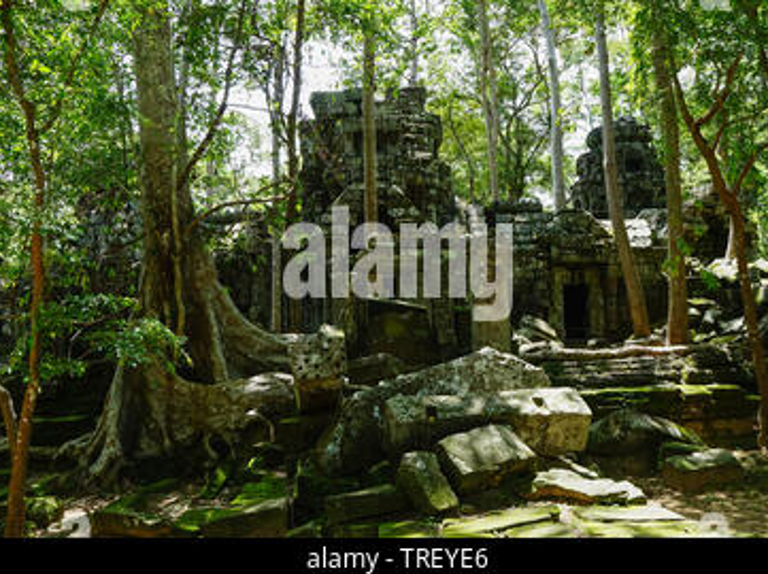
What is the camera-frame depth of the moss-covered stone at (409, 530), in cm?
374.0
